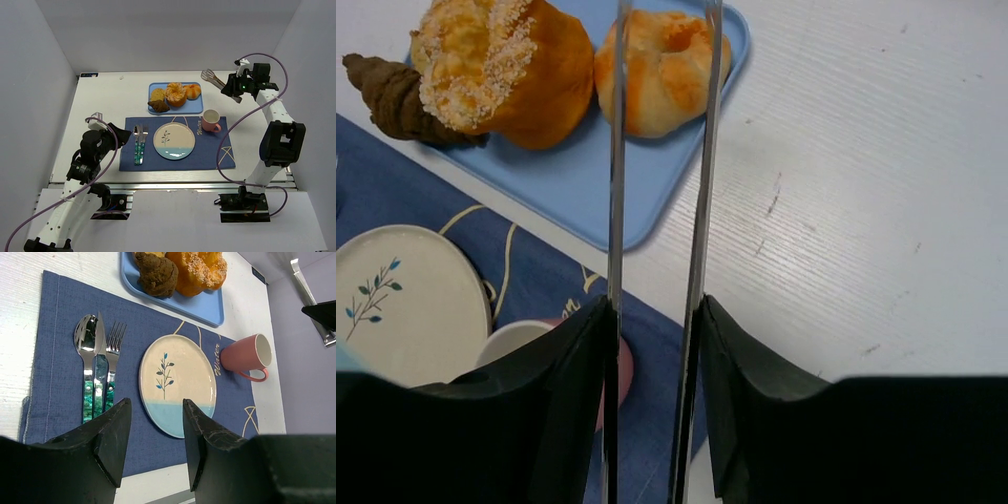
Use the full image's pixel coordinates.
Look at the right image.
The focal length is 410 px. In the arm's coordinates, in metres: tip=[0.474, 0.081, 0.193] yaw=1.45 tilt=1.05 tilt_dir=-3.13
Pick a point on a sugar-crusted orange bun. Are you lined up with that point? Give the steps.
Sugar-crusted orange bun: at (504, 68)
Going straight down, the gripper lands at: (714, 312)
Gap right in the image ≈ -0.123 m
Gap up in the image ≈ 0.156 m
Image right, in the arm's axes = (cos(yaw), sin(yaw)) = (cos(1.45), sin(1.45)) = (0.121, 0.993)
Image up, in the arm's axes = (-sin(yaw), cos(yaw)) = (-0.993, 0.121)
Move = gap right × image right + gap up × image up = -0.123 × (0.121, 0.993) + 0.156 × (-0.993, 0.121) = (-0.170, -0.103) m
Goal = tip + move = (0.474, 0.081) + (-0.170, -0.103) = (0.304, -0.022) m
Distance to move = √((-0.170)² + (-0.103)²) = 0.199 m
Lined up (within 0.02 m)? 0.199 ≥ 0.02, so no
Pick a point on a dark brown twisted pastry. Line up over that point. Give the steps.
Dark brown twisted pastry: at (395, 101)
Going straight down, the gripper lands at: (714, 312)
Gap right in the image ≈ -0.246 m
Gap up in the image ≈ 0.167 m
Image right, in the arm's axes = (cos(yaw), sin(yaw)) = (cos(1.45), sin(1.45)) = (0.121, 0.993)
Image up, in the arm's axes = (-sin(yaw), cos(yaw)) = (-0.993, 0.121)
Move = gap right × image right + gap up × image up = -0.246 × (0.121, 0.993) + 0.167 × (-0.993, 0.121) = (-0.196, -0.224) m
Goal = tip + move = (0.474, 0.081) + (-0.196, -0.224) = (0.278, -0.143) m
Distance to move = √((-0.196)² + (-0.224)²) = 0.298 m
Lined up to begin with (within 0.02 m)? 0.298 ≥ 0.02, so no
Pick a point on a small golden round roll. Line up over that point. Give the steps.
Small golden round roll: at (665, 63)
Going straight down, the gripper lands at: (714, 312)
Gap right in the image ≈ -0.027 m
Gap up in the image ≈ 0.180 m
Image right, in the arm's axes = (cos(yaw), sin(yaw)) = (cos(1.45), sin(1.45)) = (0.121, 0.993)
Image up, in the arm's axes = (-sin(yaw), cos(yaw)) = (-0.993, 0.121)
Move = gap right × image right + gap up × image up = -0.027 × (0.121, 0.993) + 0.180 × (-0.993, 0.121) = (-0.182, -0.005) m
Goal = tip + move = (0.474, 0.081) + (-0.182, -0.005) = (0.292, 0.076) m
Distance to move = √((-0.182)² + (-0.005)²) = 0.182 m
Lined up to begin with (within 0.02 m)? 0.182 ≥ 0.02, so no
